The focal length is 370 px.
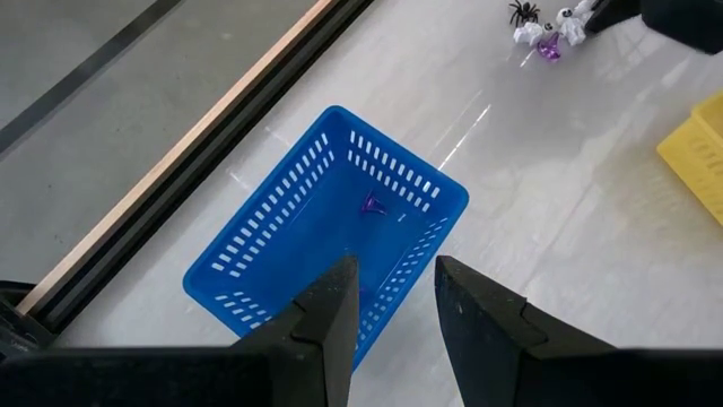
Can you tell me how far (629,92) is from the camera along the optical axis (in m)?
0.318

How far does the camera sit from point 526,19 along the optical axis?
337 millimetres

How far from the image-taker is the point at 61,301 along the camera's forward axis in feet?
0.851

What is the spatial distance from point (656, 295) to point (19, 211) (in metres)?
1.601

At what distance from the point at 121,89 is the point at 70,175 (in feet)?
1.136

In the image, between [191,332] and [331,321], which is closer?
[331,321]

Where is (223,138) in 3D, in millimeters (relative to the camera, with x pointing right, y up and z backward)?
(-113, 55, -290)

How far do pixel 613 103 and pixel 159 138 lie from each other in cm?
129.0

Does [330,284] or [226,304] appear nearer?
[330,284]

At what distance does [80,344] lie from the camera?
10.31 inches

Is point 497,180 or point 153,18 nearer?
point 497,180

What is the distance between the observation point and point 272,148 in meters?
0.303

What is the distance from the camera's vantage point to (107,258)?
0.266m

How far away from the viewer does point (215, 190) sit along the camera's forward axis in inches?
11.55

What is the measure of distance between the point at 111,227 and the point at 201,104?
3.667ft

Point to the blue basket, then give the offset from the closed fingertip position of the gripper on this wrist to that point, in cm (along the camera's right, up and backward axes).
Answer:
(328, 226), offset (-3.8, 0.4, -17.3)

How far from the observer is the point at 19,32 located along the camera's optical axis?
1.381 m

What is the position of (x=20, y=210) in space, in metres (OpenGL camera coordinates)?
(-1.106, -0.011, -1.165)
